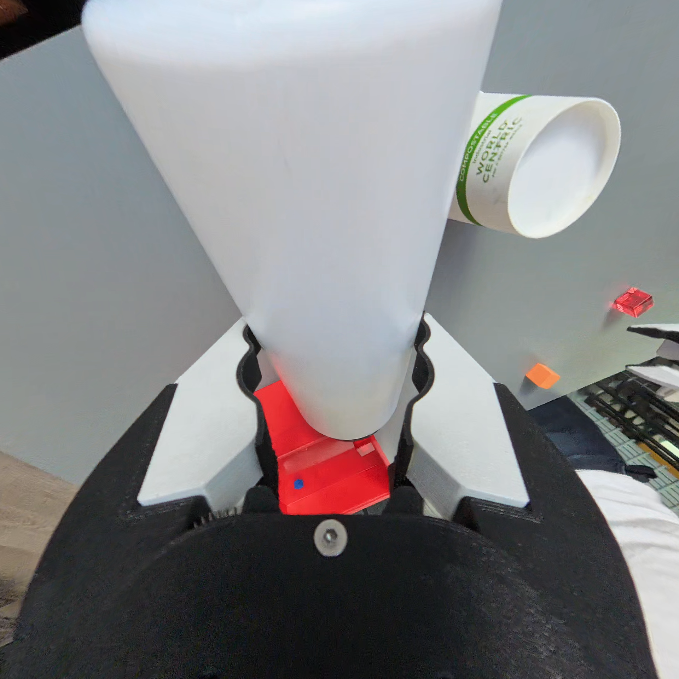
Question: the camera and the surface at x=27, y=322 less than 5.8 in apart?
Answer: no

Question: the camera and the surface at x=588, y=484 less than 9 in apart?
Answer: no

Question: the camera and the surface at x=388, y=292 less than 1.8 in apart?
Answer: no

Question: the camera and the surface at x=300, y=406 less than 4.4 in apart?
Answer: no

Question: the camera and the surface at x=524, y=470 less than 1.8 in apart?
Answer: no

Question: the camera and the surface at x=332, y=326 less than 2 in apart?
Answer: no

